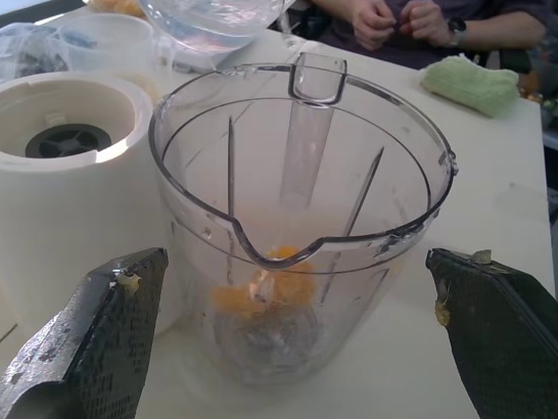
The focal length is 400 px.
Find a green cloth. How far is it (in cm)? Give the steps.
Position in the image: (474, 85)
Edges: (431, 65), (515, 100)
Size in pixels = sqrt((515 - 431)^2 + (100 - 65)^2) = 91 px
Real size ≈ 13.2 cm
Distance = focal length * real size / size in pixels = 400 * 13.2 / 91 = 58.0 cm
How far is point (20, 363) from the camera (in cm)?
5.7
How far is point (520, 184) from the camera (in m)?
0.472
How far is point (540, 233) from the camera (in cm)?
41.5
